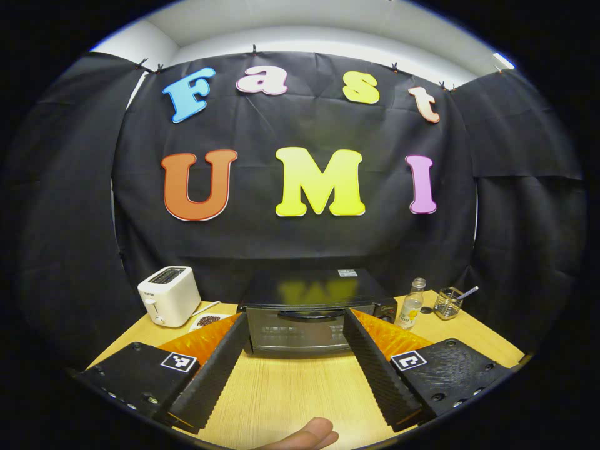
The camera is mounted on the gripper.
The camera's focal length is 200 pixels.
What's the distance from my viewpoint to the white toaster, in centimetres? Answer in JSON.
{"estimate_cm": 41.1}
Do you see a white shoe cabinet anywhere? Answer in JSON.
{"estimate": false}
